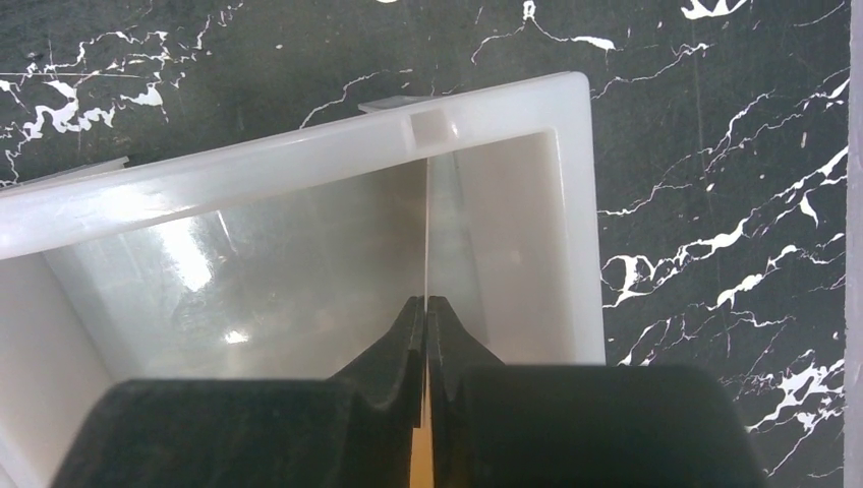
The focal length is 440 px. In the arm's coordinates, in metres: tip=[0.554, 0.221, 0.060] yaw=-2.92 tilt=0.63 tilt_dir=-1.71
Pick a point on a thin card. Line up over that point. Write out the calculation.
Thin card: pixel (427, 229)
Where the gripper would land: (406, 275)
Offset right in the image ≈ 0.008 m
Offset up in the image ≈ 0.019 m
Image right, in the arm's axes = (cos(yaw), sin(yaw)) = (cos(-2.92), sin(-2.92)) = (-0.976, -0.220)
Image up, in the arm's axes = (-sin(yaw), cos(yaw)) = (0.220, -0.976)
Move = offset right × image right + offset up × image up = 0.008 × (-0.976, -0.220) + 0.019 × (0.220, -0.976) = (-0.004, -0.020) m
Target = tip + move = (0.554, 0.221) + (-0.004, -0.020) = (0.550, 0.201) m
Distance to move = √((-0.004)² + (-0.020)²) = 0.02040 m
Lined up to begin with (within 0.02 m)? 0.02040 ≥ 0.02, so no
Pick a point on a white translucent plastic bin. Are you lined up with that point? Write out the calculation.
White translucent plastic bin: pixel (305, 153)
Where the gripper would land: (406, 275)
Offset right in the image ≈ -0.036 m
Offset up in the image ≈ 0.054 m
Image right, in the arm's axes = (cos(yaw), sin(yaw)) = (cos(-2.92), sin(-2.92)) = (-0.976, -0.220)
Image up, in the arm's axes = (-sin(yaw), cos(yaw)) = (0.220, -0.976)
Move = offset right × image right + offset up × image up = -0.036 × (-0.976, -0.220) + 0.054 × (0.220, -0.976) = (0.047, -0.045) m
Target = tip + move = (0.554, 0.221) + (0.047, -0.045) = (0.601, 0.176) m
Distance to move = √(0.047² + (-0.045)²) = 0.065 m
Lined up (within 0.02 m)? 0.065 ≥ 0.02, so no
